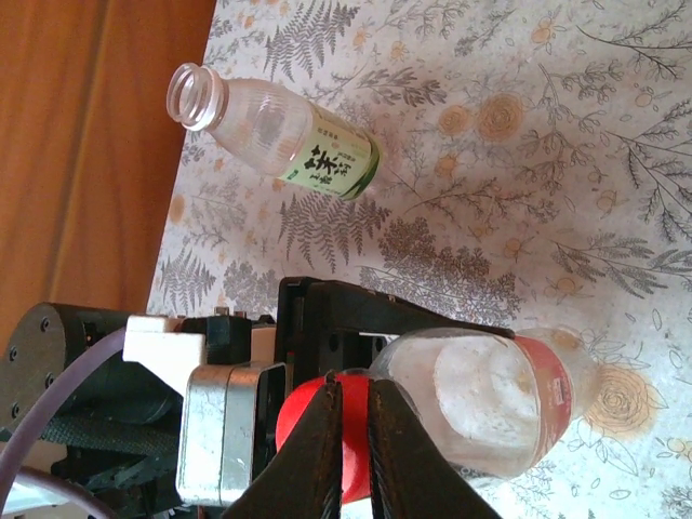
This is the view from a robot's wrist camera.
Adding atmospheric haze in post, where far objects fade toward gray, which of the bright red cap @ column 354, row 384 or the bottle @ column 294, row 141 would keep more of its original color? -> The bright red cap
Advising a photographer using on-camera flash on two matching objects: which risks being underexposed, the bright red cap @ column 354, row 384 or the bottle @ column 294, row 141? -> The bottle
